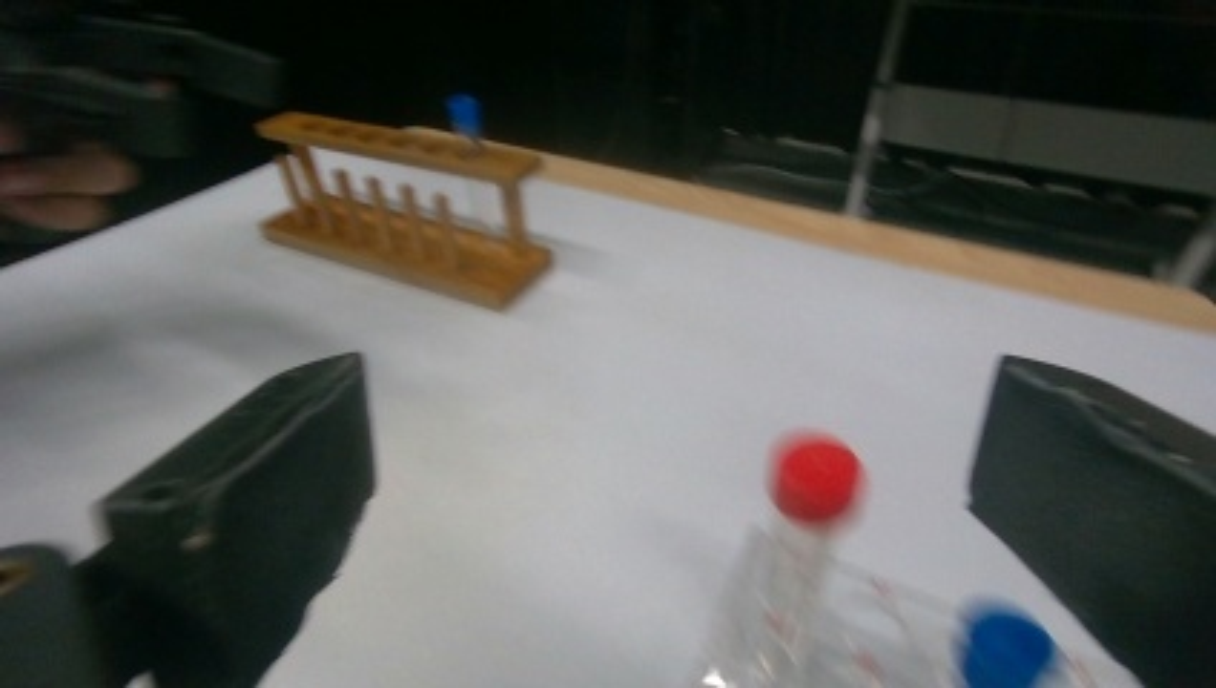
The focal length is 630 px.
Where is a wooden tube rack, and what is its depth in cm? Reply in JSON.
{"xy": [377, 236], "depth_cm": 47.3}
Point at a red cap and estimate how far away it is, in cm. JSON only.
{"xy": [815, 468], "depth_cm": 14.5}
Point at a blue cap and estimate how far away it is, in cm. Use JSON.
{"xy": [463, 104], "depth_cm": 39.0}
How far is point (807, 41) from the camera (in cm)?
200.6
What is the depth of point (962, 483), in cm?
29.8
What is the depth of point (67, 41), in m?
0.262
